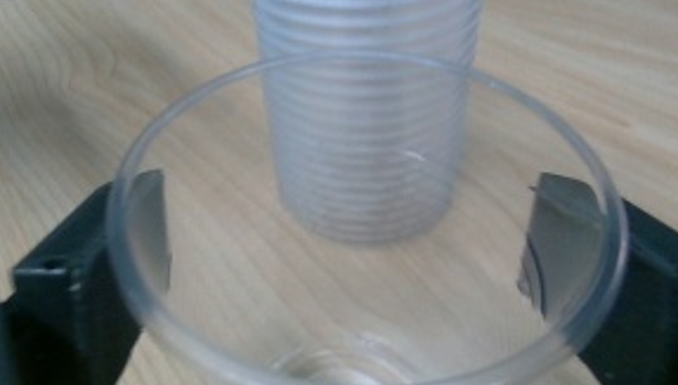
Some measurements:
Can you tell how far pixel column 478, row 133 is from the camera?
1. 35 centimeters 2. 20 centimeters 3. 12 centimeters
3
Can you tell how far pixel column 320, row 376 is from the camera?
1. 15 centimeters 2. 95 centimeters 3. 52 centimeters 4. 28 centimeters
1
Can you tell how far pixel column 27, row 286 is from the camera?
1. 6 centimeters 2. 12 centimeters 3. 3 centimeters 4. 22 centimeters
1
Can you tell how far pixel column 624, row 112 is from the camera?
1. 39 centimeters 2. 25 centimeters
2
Can you tell how far pixel column 372, row 100 is from the camera?
1. 8 centimeters 2. 14 centimeters
2
